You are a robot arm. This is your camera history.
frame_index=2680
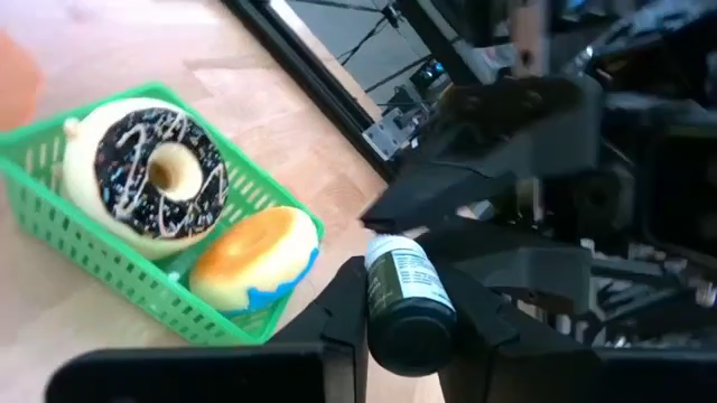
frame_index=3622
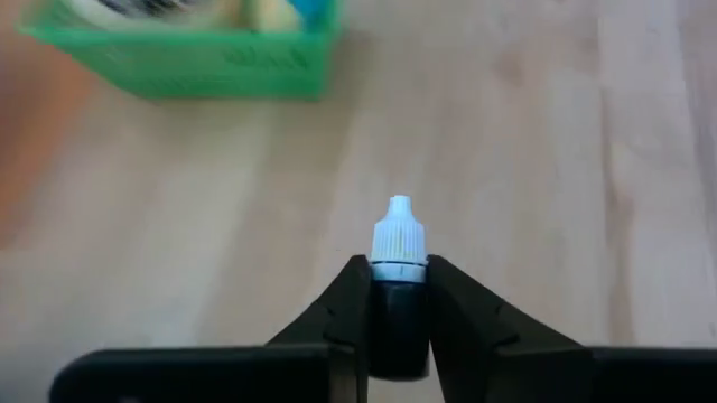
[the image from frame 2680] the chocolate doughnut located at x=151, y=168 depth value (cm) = 18
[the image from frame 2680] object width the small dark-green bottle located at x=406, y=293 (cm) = 2
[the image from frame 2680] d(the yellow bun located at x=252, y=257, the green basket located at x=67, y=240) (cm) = 9
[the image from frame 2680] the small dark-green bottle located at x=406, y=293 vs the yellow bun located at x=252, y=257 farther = yellow bun
